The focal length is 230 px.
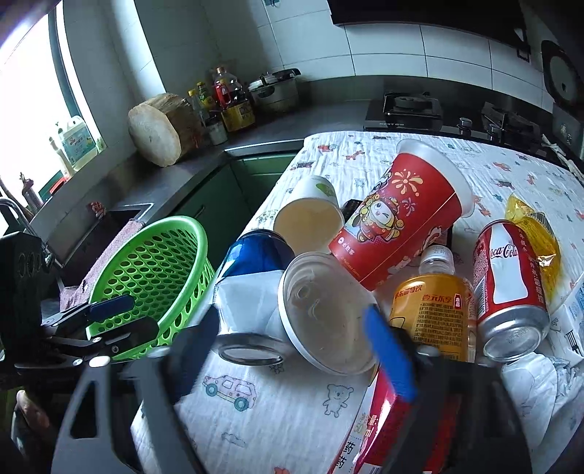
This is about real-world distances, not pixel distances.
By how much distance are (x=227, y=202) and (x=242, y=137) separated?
0.243 metres

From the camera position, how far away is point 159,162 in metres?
0.775

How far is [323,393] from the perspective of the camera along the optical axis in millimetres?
144

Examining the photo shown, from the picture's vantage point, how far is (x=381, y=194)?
0.523 ft

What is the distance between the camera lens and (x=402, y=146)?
0.162 metres

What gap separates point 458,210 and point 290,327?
148 mm

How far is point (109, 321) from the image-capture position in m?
0.290

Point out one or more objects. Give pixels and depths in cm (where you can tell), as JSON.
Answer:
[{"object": "white plastic tub", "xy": [325, 310], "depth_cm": 14.1}, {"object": "printed white cloth", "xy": [277, 419], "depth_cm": 13.6}, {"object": "red carton", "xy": [383, 430], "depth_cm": 7.0}, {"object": "tall red paper cup", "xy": [402, 219], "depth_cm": 14.7}, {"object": "red cola can", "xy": [507, 277]}, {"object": "dented blue-and-white drink can", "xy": [252, 288], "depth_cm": 16.2}]

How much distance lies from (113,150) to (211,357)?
40.50 inches

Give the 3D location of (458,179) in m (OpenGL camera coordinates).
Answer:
(0.119, 0.049, -0.122)

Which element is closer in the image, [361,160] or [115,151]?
[361,160]

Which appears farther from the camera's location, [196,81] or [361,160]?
[196,81]

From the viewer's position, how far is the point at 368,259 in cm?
16.1

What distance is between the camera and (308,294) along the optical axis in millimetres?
142

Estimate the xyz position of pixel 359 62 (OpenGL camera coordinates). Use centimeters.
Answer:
(29.7, 80.5, -68.9)

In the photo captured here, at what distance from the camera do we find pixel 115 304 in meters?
0.179

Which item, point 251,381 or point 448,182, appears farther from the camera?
point 251,381

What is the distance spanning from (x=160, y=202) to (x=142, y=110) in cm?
41.9
